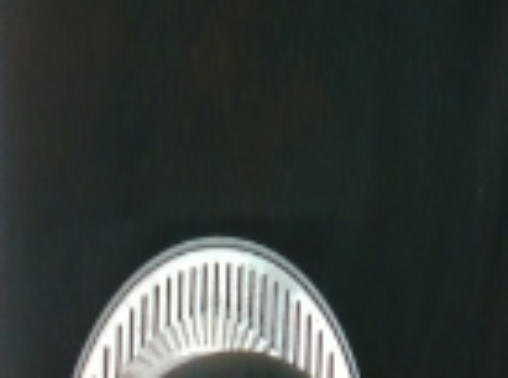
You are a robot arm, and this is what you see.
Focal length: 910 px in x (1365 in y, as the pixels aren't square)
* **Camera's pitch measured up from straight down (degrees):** 3 degrees
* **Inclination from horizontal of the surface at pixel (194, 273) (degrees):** 7 degrees
